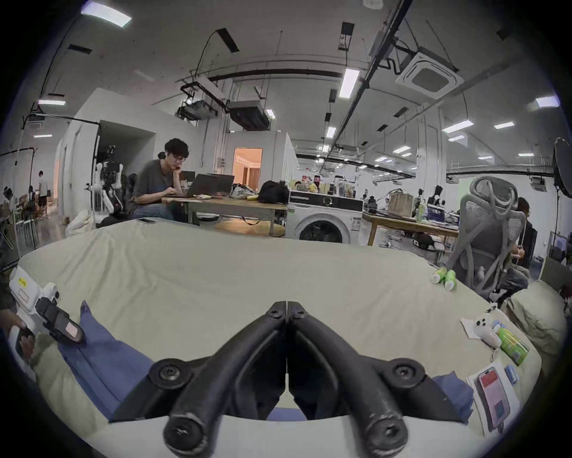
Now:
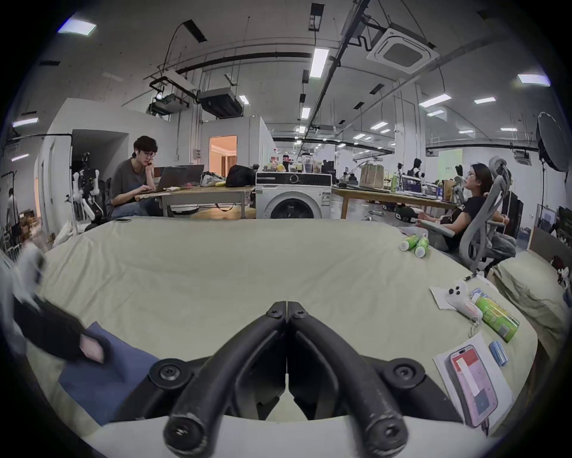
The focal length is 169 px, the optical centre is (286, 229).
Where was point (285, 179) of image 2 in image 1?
[318, 201]
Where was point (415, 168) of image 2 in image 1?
[436, 195]
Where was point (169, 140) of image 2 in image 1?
[195, 146]
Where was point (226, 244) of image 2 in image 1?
[269, 265]
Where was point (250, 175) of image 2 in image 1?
[284, 193]
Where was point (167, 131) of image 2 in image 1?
[194, 136]
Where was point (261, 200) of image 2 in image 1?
[292, 218]
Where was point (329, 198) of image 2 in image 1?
[359, 223]
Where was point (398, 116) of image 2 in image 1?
[421, 141]
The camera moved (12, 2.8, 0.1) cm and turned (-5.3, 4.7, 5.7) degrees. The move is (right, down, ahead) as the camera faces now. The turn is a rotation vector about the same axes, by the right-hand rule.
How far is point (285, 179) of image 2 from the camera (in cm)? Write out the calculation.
Same point in image 1: (318, 201)
Lens distortion: small
Without the rotation = (318, 201) rotated by (5.3, -4.7, -5.7) degrees = (301, 183)
Parallax in x = 301 - 285 = 16 px
Pixels from centre = 301 - 286 = 15 px
Depth = (focal length * move right - pixels from centre * move ahead) / parallax = (169 * 12 - 15 * 0.1) / 16 = (2028 - 1.5) / 16 = 2026.5 / 16 = 126.7 cm
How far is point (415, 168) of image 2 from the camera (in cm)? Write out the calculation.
Same point in image 1: (436, 195)
Lens distortion: too large to triangulate
Estimated depth ~ 305.4 cm
